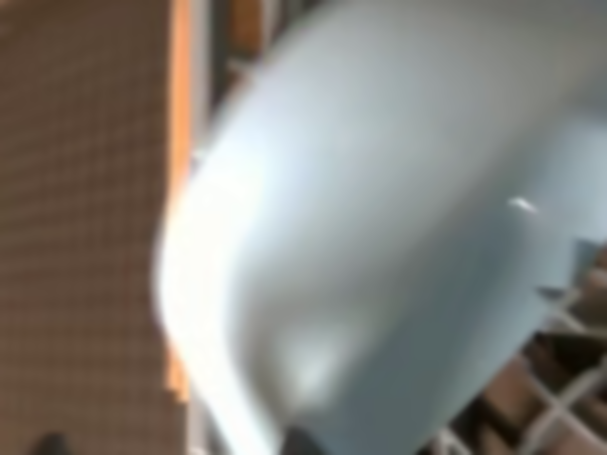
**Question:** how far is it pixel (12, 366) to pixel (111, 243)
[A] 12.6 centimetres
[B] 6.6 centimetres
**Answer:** A

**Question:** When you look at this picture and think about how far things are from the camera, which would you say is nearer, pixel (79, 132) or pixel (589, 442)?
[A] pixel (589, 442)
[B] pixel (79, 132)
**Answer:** A

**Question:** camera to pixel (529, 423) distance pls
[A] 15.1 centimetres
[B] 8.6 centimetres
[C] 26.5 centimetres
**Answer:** C

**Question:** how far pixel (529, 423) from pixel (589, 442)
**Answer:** 1.9 centimetres

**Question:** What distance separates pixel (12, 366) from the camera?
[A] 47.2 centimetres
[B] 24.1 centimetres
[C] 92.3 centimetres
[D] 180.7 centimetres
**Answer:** A

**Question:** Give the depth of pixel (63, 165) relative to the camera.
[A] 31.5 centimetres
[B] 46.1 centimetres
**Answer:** B

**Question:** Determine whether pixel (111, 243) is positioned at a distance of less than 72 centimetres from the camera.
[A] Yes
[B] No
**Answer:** A

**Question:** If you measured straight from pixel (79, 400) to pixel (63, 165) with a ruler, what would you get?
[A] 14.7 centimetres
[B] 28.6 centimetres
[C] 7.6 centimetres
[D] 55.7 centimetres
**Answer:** A

